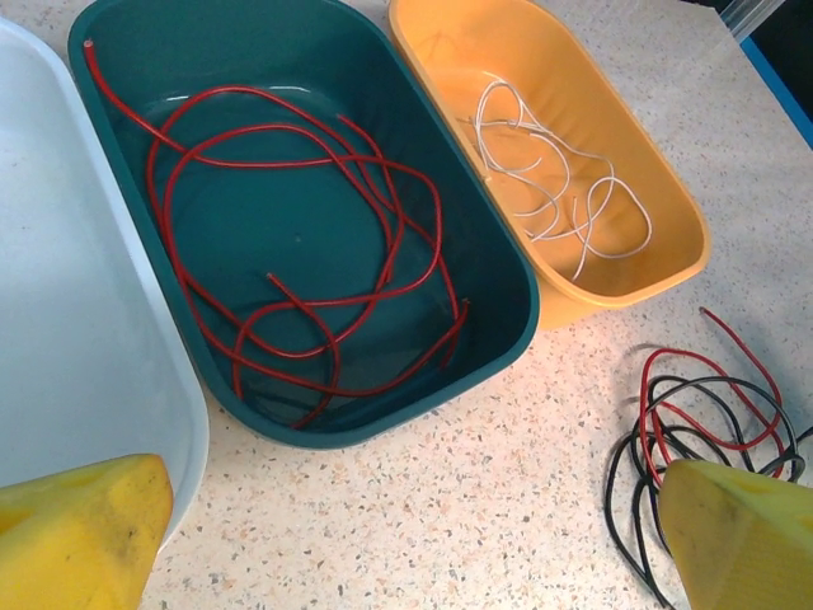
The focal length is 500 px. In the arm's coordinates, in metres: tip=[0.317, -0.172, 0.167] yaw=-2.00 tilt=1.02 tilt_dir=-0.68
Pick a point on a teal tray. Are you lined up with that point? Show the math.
Teal tray: pixel (508, 272)
Where the gripper would land if lowered vertically: (286, 536)
Error right in the image ≈ 0.090 m
Error up in the image ≈ 0.124 m
Image right, in the arm's axes = (cos(yaw), sin(yaw)) = (cos(-2.00), sin(-2.00)) = (-0.416, -0.909)
Image up, in the arm's axes = (-sin(yaw), cos(yaw)) = (0.909, -0.416)
Move = error right × image right + error up × image up = 0.090 × (-0.416, -0.909) + 0.124 × (0.909, -0.416) = (0.075, -0.133) m
Target = tip + move = (0.317, -0.172) + (0.075, -0.133) = (0.392, -0.305) m
Length of the move = √(0.075² + (-0.133)²) = 0.153 m
Lined up (within 0.02 m)? 0.153 ≥ 0.02, so no
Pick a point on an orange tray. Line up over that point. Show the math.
Orange tray: pixel (661, 205)
Where the gripper would land if lowered vertically: (286, 536)
Error right in the image ≈ 0.223 m
Error up in the image ≈ 0.213 m
Image right, in the arm's axes = (cos(yaw), sin(yaw)) = (cos(-2.00), sin(-2.00)) = (-0.416, -0.909)
Image up, in the arm's axes = (-sin(yaw), cos(yaw)) = (0.909, -0.416)
Move = error right × image right + error up × image up = 0.223 × (-0.416, -0.909) + 0.213 × (0.909, -0.416) = (0.101, -0.291) m
Target = tip + move = (0.317, -0.172) + (0.101, -0.291) = (0.418, -0.463) m
Length of the move = √(0.101² + (-0.291)²) = 0.308 m
Lined up before the move (within 0.02 m)? 0.308 ≥ 0.02, so no
